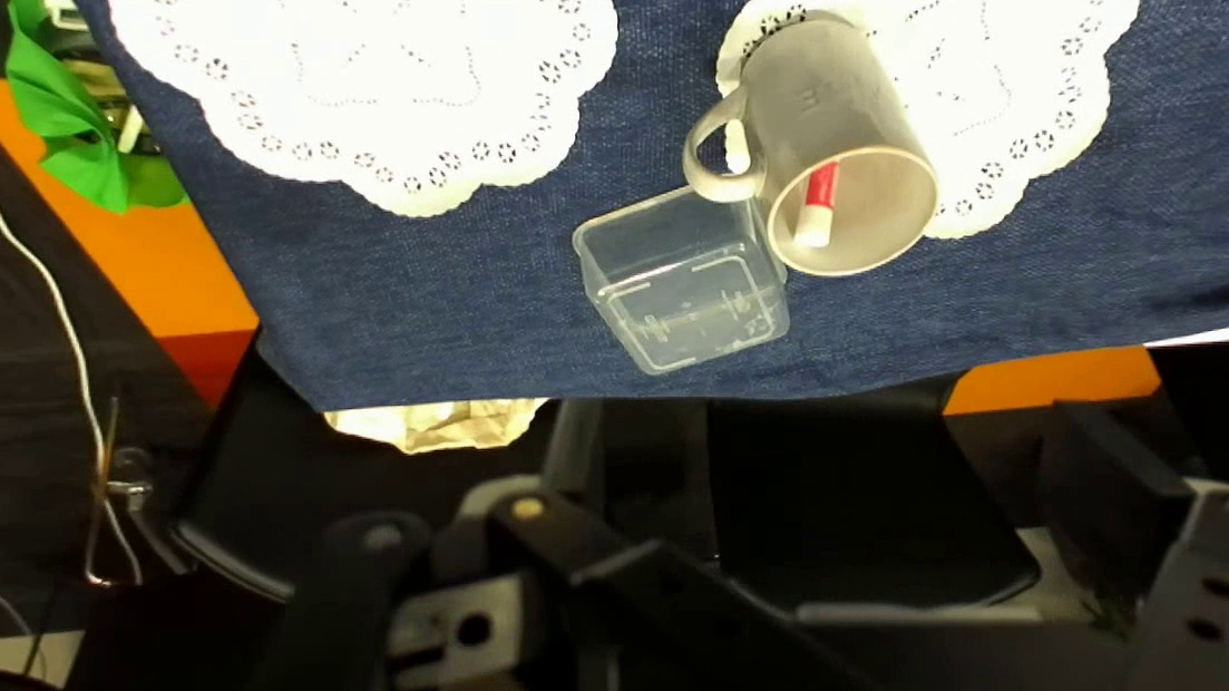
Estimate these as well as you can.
- Width across the mug, please.
1: 5.1 inches
2: 7.8 inches
- 1
- What is the distance between the camera and the red marker?
1: 16.9 inches
2: 8.0 inches
- 1
- Using depth, how far is the mug at (816, 107) from the red marker at (816, 213)?
1: 7.6 inches
2: 4.0 inches
3: 2.2 inches
4: 1.1 inches
- 3
